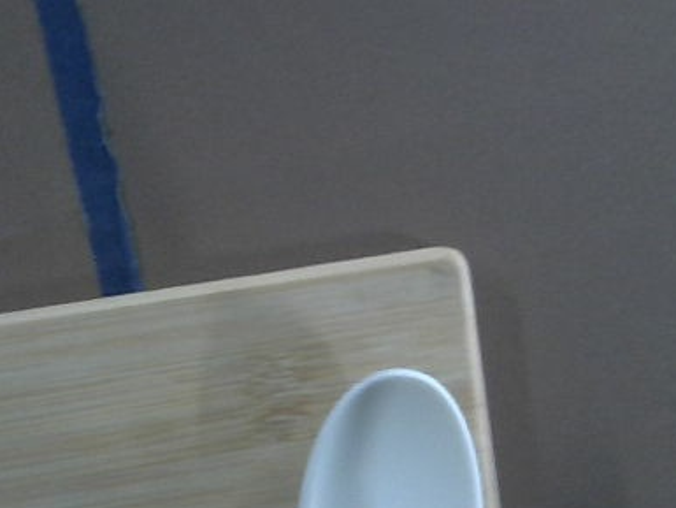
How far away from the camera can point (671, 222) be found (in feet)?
0.634

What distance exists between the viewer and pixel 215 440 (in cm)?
16.9

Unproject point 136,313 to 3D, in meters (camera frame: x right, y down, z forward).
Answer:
(-0.042, 0.012, 0.168)

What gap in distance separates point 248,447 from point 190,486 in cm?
1.4

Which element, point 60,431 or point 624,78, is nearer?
point 60,431

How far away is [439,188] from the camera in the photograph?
0.619 ft

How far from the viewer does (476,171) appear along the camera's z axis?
0.622 ft

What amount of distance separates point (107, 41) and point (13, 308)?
63mm

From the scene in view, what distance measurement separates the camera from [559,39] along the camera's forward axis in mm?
192

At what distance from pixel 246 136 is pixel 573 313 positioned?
8.6 centimetres

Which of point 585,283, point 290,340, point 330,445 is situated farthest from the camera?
point 585,283

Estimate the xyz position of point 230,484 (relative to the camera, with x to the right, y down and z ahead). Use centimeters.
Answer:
(-2.2, 4.8, 16.9)

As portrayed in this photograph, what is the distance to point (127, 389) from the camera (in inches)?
6.60

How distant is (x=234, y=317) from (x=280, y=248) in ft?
0.074

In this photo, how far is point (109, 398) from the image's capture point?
0.549ft

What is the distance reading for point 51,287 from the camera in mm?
180

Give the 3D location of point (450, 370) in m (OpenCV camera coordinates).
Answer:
(0.024, 0.025, 0.173)

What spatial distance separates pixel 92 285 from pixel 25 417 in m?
0.032

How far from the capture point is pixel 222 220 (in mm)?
184

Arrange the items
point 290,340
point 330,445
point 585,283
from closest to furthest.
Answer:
1. point 330,445
2. point 290,340
3. point 585,283

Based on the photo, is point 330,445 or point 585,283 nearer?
point 330,445

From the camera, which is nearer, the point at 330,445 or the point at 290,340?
the point at 330,445
